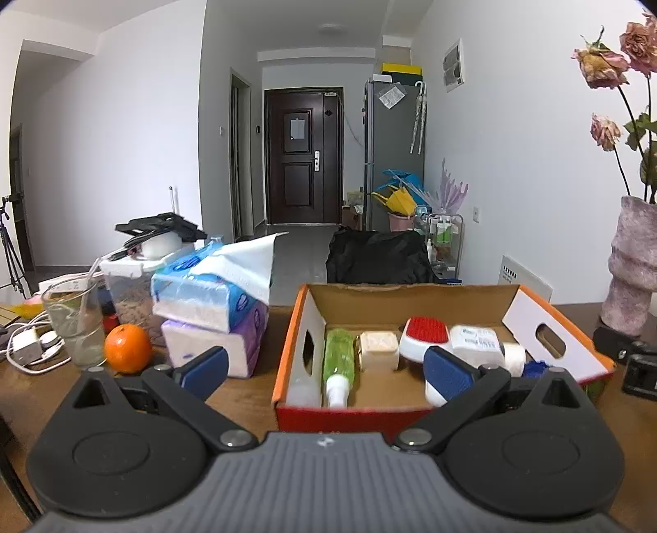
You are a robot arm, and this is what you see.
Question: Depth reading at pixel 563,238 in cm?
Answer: 87 cm

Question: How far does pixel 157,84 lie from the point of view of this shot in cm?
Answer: 203 cm

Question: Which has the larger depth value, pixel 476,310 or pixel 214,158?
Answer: pixel 214,158

